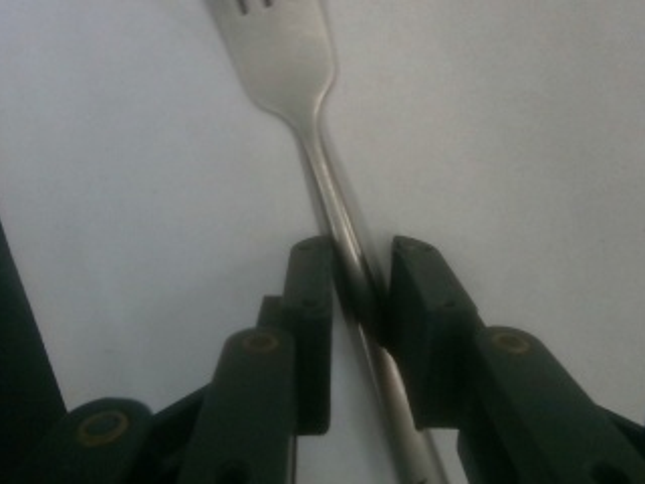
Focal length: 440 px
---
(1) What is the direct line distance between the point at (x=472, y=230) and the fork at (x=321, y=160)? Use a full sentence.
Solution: The real-world distance between the point at (x=472, y=230) and the fork at (x=321, y=160) is approximately 4 centimeters.
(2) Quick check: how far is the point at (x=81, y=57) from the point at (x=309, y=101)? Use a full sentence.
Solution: Measured point to point, the point at (x=81, y=57) and the point at (x=309, y=101) are 6 centimeters apart.
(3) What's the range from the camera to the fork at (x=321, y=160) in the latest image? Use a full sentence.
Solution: The camera sees the fork at (x=321, y=160) in the latest image at a depth of 11 centimeters.
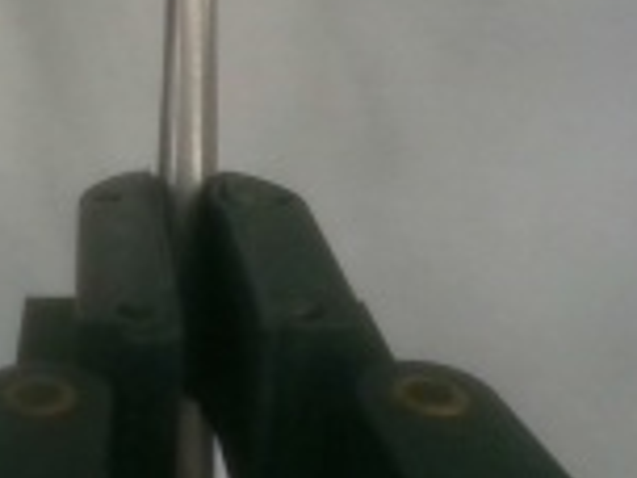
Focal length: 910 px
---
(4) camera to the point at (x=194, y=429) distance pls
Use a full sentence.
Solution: From where the picture was taken, the point at (x=194, y=429) is about 9 centimeters away.
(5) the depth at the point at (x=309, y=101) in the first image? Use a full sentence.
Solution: The estimated depth of the point at (x=309, y=101) in the first image from the camera is 10 centimeters.
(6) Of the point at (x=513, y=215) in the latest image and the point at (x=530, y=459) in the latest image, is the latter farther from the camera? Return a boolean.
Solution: false
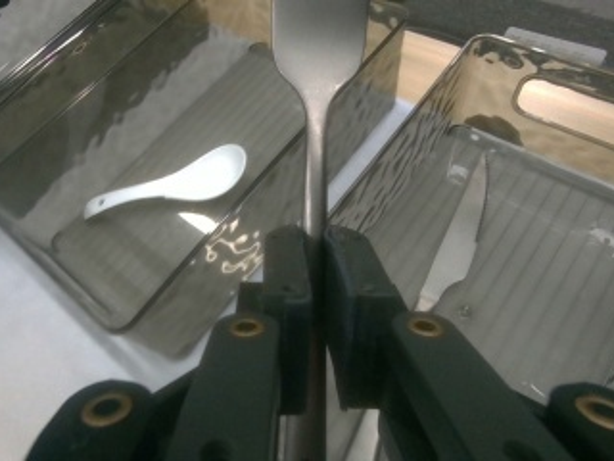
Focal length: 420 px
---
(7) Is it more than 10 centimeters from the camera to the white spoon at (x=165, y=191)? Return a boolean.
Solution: true
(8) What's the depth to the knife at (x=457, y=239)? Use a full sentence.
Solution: The knife at (x=457, y=239) appears at a camera distance of 27 centimeters.
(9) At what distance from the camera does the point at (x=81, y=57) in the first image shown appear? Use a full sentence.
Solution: From the look of it, the point at (x=81, y=57) in the first image shown is 11 centimeters from the camera.
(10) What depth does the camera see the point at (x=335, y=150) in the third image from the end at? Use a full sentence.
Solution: Looking through the camera, the point at (x=335, y=150) in the third image from the end is about 11 centimeters away.
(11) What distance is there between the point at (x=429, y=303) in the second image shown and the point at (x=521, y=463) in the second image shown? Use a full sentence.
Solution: Between the point at (x=429, y=303) in the second image shown and the point at (x=521, y=463) in the second image shown, the distance is 10 centimeters.
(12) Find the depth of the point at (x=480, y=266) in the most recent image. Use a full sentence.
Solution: The photo places the point at (x=480, y=266) in the most recent image at a depth of 27 centimeters.
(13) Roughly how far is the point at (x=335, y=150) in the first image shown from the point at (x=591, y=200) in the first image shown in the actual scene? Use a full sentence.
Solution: The real-world distance between the point at (x=335, y=150) in the first image shown and the point at (x=591, y=200) in the first image shown is approximately 7 centimeters.
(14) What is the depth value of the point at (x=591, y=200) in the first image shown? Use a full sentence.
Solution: The photo places the point at (x=591, y=200) in the first image shown at a depth of 11 centimeters.
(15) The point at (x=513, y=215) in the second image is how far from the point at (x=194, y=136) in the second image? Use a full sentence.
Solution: The estimated distance from the point at (x=513, y=215) in the second image to the point at (x=194, y=136) in the second image is 9 centimeters.
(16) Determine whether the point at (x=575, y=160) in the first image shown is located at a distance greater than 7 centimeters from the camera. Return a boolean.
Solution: true
